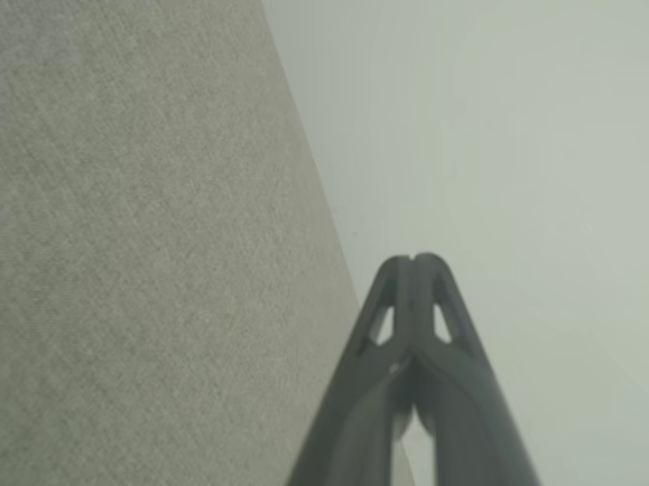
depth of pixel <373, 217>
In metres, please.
Roughly 0.70 meters.
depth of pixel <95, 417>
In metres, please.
Roughly 0.20 meters.
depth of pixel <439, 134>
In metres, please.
Roughly 0.62 meters.
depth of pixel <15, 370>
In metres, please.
Roughly 0.18 meters.
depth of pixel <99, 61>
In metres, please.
Roughly 0.21 meters.
